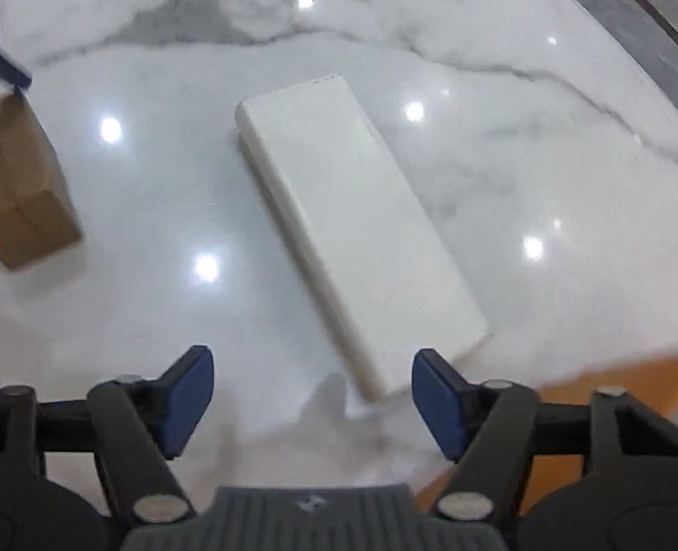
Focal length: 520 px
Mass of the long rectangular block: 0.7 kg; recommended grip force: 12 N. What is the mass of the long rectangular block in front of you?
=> The long rectangular block has a mass of 0.7 kg.
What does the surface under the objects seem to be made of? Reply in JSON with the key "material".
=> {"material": "marble"}
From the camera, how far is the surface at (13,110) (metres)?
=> 0.188
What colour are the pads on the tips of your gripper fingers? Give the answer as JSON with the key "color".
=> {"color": "dark blue"}
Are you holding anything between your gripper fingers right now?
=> No, nothing is held.
